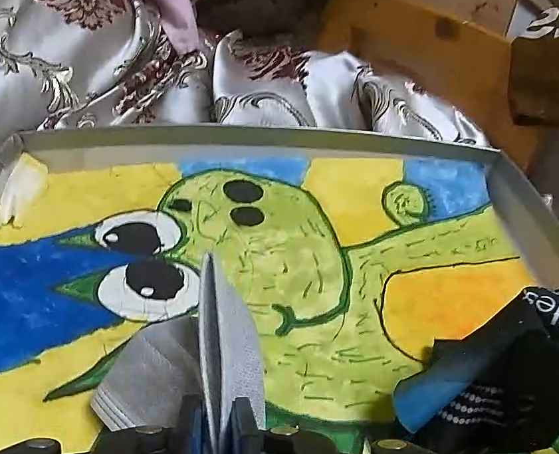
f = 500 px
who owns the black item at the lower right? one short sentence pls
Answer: I can't tell who owns it from the photo.
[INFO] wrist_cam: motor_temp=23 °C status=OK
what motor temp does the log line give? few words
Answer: 23 °C
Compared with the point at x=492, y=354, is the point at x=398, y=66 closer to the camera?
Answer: No.
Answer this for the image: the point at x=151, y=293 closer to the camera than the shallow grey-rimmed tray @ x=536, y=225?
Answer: Yes.
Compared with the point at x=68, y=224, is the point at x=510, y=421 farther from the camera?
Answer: No.
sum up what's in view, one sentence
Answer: A shallow tray with a green cartoon creature on a blue and yellow background holds a grey cloth and a black fabric item, with shiny floral fabric and something brown behind it.
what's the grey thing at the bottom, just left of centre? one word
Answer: Cloth
